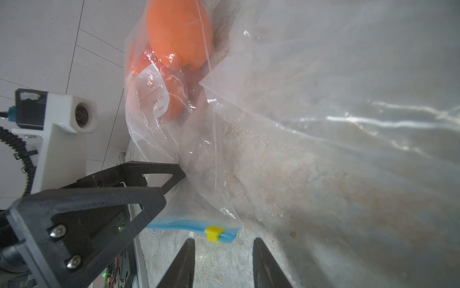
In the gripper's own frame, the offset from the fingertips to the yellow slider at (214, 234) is 9 mm to the left, 22 mm down and 22 mm forward.
